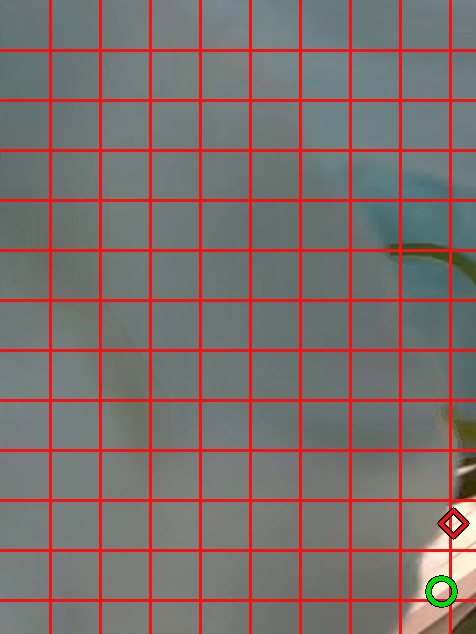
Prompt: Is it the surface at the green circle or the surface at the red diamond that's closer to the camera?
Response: The surface at the green circle

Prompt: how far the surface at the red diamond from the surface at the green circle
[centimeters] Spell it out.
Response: Fifteen centimetres

